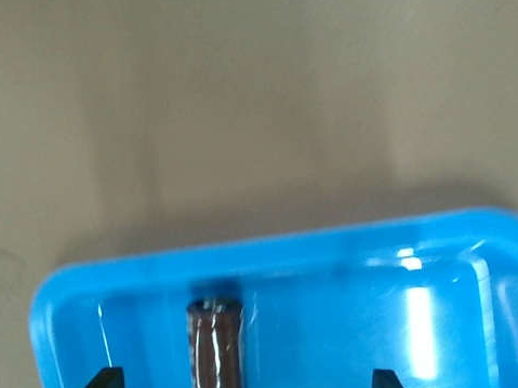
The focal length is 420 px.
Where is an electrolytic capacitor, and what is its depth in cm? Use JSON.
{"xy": [215, 361], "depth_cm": 20.8}
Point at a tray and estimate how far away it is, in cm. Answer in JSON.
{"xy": [466, 326], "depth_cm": 20.9}
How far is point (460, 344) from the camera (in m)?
0.211
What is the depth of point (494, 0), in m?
0.188
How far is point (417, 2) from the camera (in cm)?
19.4
